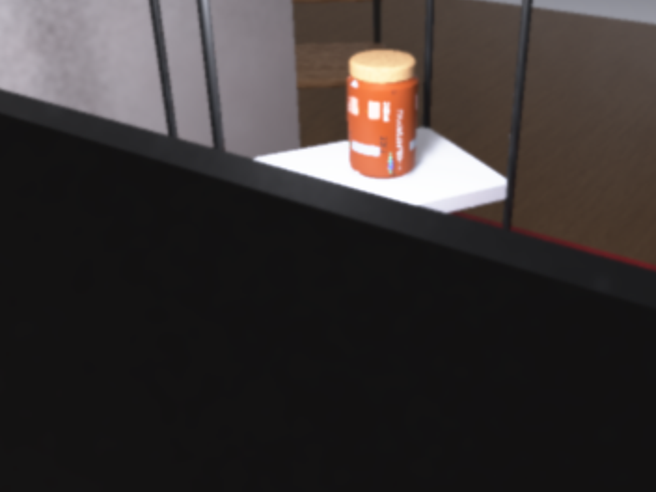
**Identify the one closer to the camera: the jar seen at (382, 114) or the surface at (487, 211).**
the jar seen at (382, 114)

**Identify the one closer to the camera: the surface at (183, 17) or the surface at (409, 125).**
the surface at (409, 125)

**Identify the one closer to the camera: the surface at (321, 73) or the surface at (474, 172).**
the surface at (474, 172)

